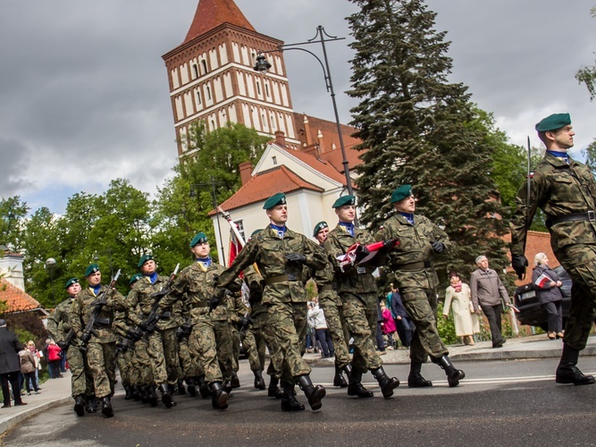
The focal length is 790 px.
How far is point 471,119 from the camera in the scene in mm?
33105

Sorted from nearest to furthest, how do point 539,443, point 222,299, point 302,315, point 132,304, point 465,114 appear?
point 539,443 < point 302,315 < point 222,299 < point 132,304 < point 465,114

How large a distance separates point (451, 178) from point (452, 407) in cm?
2528

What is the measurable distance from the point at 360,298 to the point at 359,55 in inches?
1019

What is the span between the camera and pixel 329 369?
51.8ft

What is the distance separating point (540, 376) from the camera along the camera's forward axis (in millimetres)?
8469

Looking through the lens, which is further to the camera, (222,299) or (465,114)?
(465,114)

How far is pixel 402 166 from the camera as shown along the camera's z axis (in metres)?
31.6

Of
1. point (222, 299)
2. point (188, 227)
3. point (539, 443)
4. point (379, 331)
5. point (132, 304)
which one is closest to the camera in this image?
point (539, 443)

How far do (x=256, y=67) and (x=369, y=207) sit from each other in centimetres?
1026

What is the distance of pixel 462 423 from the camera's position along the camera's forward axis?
5.91 m

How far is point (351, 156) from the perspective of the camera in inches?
2723

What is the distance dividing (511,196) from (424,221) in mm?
56300

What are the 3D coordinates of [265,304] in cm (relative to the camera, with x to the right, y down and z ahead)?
(-35, 87, 854)

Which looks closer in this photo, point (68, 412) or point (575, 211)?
point (575, 211)

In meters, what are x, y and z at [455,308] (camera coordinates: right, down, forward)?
(3.49, 1.90, 17.55)

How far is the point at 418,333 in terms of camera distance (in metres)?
8.66

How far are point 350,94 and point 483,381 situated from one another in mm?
25477

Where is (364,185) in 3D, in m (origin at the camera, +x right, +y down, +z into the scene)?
(2.74, -1.57, 32.71)

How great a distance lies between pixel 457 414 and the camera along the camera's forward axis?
636cm

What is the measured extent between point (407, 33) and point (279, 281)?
26.7 m

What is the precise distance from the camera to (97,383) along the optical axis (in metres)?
11.2

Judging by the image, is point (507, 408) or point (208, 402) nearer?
point (507, 408)
